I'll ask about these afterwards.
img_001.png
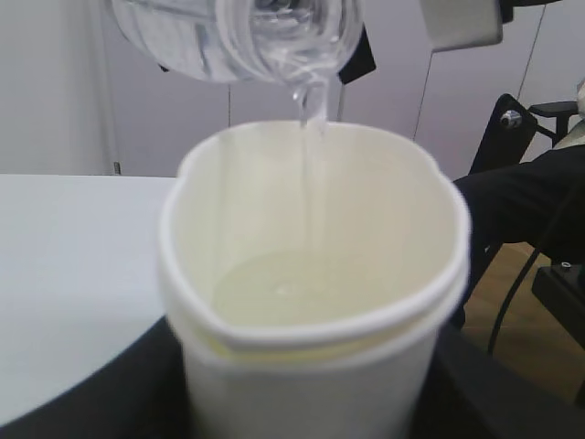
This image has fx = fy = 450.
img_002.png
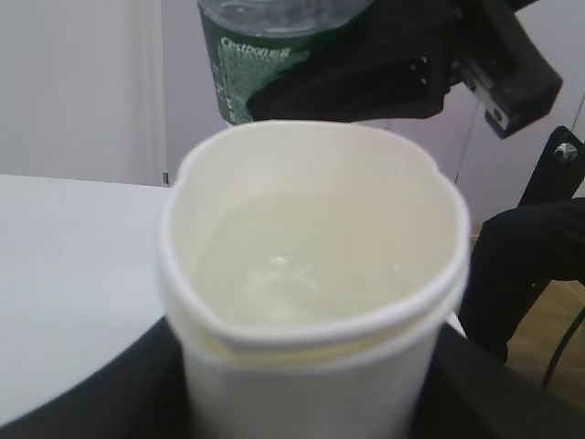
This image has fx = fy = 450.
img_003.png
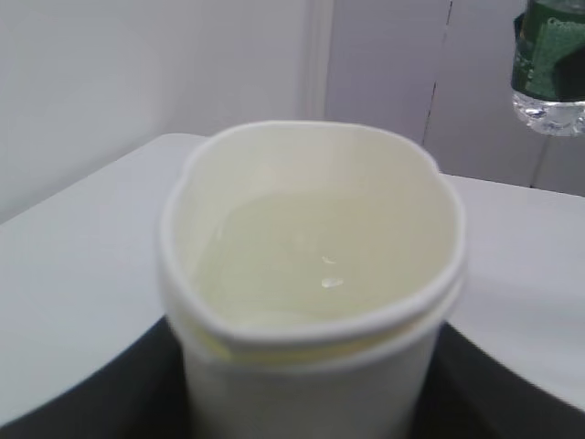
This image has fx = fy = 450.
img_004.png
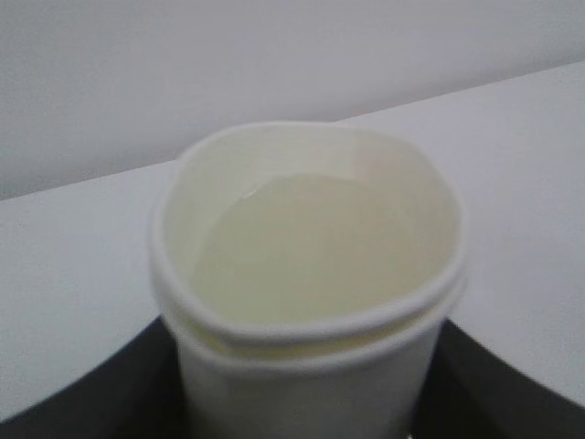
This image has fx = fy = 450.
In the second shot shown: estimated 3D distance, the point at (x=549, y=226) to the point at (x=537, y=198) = 0.231 metres
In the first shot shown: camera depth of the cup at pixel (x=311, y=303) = 0.133 metres
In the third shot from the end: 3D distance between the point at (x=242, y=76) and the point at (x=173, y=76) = 1.363 metres
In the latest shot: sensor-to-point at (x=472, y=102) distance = 0.394 metres
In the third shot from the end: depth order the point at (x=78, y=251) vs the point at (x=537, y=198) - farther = The point at (x=537, y=198)
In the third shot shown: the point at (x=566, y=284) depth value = 0.379 metres
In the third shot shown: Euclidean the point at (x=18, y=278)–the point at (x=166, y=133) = 0.353 metres
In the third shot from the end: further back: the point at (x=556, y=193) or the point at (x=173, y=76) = The point at (x=173, y=76)
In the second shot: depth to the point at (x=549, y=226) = 0.940 metres
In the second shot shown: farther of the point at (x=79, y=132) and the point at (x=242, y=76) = The point at (x=79, y=132)
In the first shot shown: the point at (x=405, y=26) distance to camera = 1.565 metres
